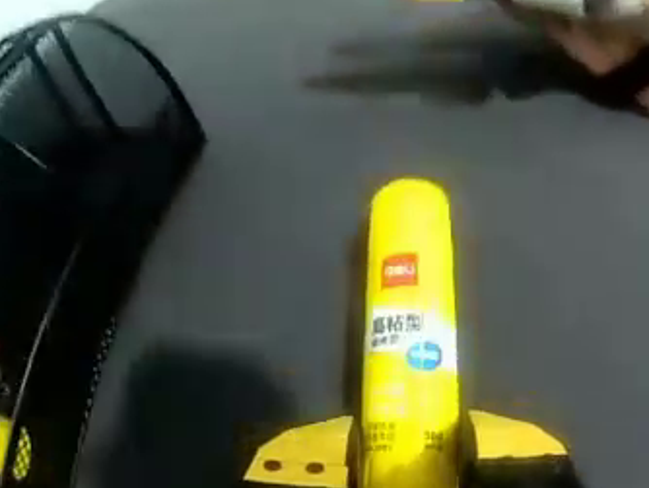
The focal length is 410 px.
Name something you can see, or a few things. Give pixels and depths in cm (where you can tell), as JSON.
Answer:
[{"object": "yellow glue stick", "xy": [409, 333], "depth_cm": 11.4}, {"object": "dark table", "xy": [603, 273], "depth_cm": 13.8}, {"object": "black mesh holder", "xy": [20, 236]}]

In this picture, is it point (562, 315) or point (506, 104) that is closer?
point (562, 315)

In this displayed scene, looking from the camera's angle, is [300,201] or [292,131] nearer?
[300,201]

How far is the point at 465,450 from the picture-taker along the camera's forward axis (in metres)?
0.09

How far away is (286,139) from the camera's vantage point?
0.21m

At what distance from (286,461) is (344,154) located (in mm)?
148

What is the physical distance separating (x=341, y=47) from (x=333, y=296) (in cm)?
18.0

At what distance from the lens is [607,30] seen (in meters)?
0.16

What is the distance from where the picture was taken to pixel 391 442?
0.321ft

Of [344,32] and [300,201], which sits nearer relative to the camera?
[300,201]

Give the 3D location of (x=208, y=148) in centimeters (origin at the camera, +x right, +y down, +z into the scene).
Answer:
(-6.6, -5.2, 22.2)

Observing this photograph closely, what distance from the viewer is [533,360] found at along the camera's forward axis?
5.05 inches

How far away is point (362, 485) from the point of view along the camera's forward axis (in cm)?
9.6

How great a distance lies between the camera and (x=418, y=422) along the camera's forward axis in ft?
0.33

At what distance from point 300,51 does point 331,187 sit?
5.13 inches

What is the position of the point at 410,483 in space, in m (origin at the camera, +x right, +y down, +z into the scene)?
(0.020, 0.062, 0.091)

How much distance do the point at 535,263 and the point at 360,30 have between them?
0.21 m

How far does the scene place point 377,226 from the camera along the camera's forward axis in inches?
5.57
